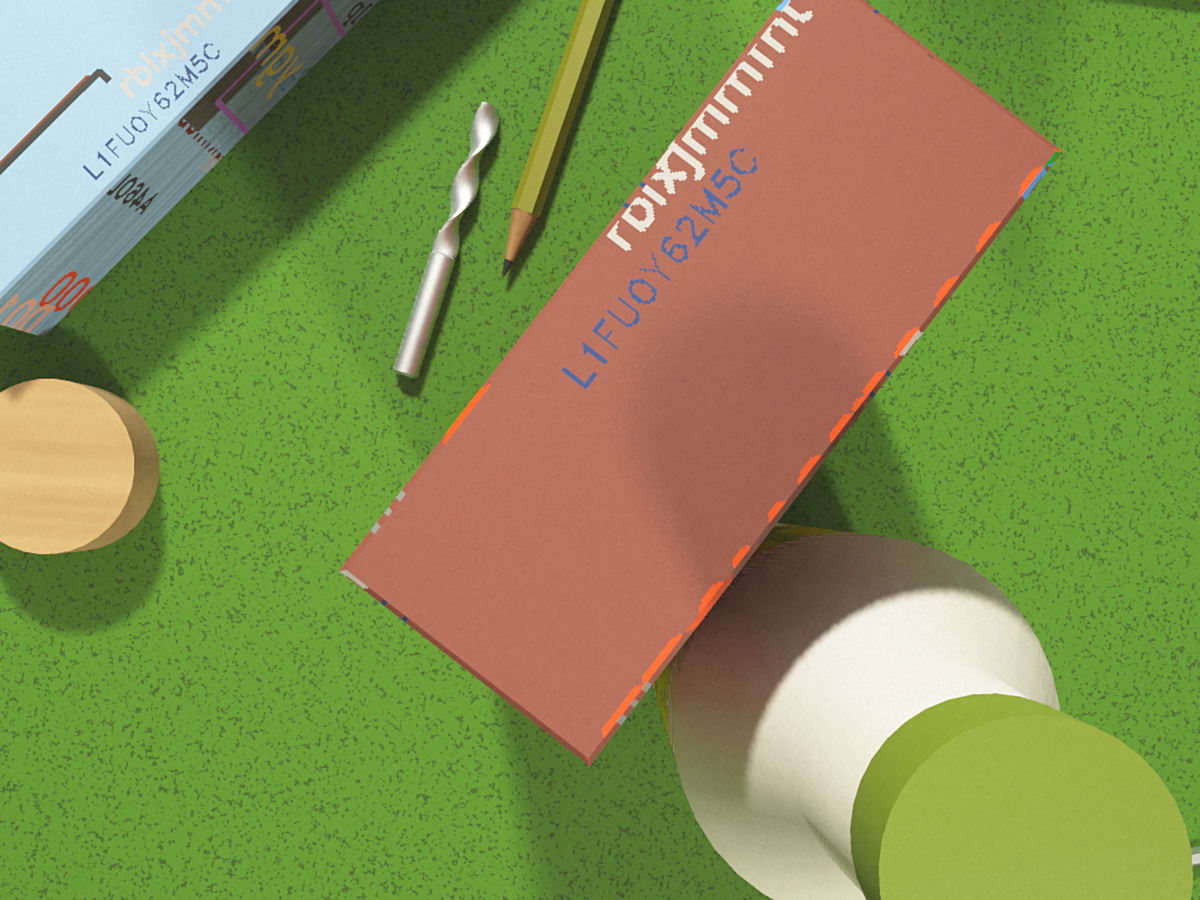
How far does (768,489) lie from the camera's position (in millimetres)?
199

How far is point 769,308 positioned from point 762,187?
0.051 ft

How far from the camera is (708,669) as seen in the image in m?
0.234

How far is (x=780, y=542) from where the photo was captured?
26.9 centimetres

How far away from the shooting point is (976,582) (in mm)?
236

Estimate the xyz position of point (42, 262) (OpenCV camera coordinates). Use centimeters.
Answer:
(-12.3, -4.1, 34.5)

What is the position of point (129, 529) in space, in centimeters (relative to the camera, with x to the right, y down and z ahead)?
(-11.4, 1.9, 37.8)

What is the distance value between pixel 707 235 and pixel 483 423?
3.7 centimetres

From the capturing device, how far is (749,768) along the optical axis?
216 mm

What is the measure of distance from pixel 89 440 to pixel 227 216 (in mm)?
65

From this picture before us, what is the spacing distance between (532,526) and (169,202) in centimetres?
21.5

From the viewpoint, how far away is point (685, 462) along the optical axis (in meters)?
0.199

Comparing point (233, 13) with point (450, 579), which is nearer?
point (450, 579)

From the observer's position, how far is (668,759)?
0.379 m

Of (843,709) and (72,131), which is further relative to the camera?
(72,131)

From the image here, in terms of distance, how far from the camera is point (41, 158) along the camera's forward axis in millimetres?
343

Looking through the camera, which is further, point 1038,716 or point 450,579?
point 450,579
